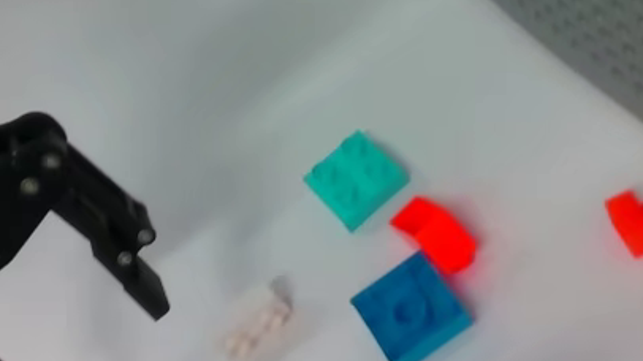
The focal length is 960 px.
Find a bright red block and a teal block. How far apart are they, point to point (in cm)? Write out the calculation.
Bright red block: pixel (434, 233), depth: about 34.4 cm
Teal block: pixel (355, 179), depth: about 38.2 cm
Offset in the image plane: about 3.0 cm
Depth offset = 38.2 - 34.4 = 3.8 cm
Distance = sqrt(offset in the image plane^2 + depth offset^2) = sqrt(3.0^2 + 3.8^2) = 4.8 cm
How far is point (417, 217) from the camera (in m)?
0.355
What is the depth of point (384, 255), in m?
0.367
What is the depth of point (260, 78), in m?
0.453
